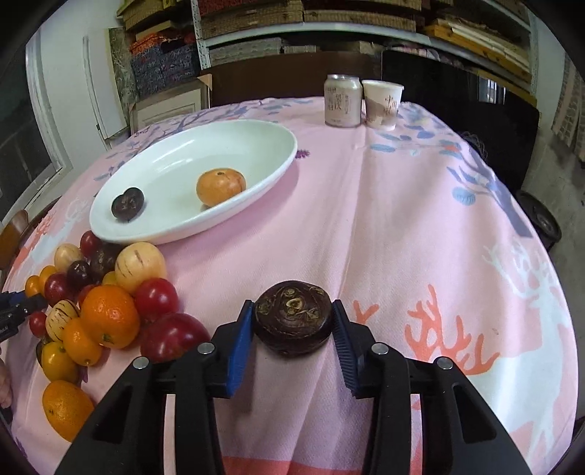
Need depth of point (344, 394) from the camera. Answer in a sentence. The camera is 9.4 centimeters from point (344, 394).
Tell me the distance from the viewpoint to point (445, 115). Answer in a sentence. The camera is 73.2 centimeters from point (445, 115).
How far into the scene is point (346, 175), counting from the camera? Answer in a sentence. It's roughly 22.8 centimeters from the lens.
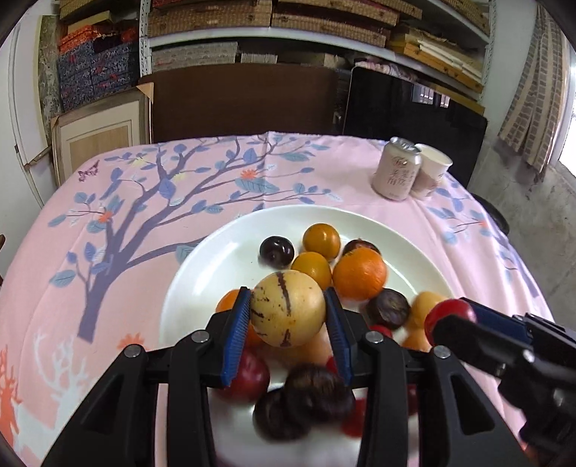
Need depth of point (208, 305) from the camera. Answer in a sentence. The camera is 17.7 centimeters from point (208, 305).
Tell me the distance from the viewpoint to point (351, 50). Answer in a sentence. The camera is 84.8 centimeters from point (351, 50).
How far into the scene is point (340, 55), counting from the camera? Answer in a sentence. It's roughly 88.5 centimeters from the lens.
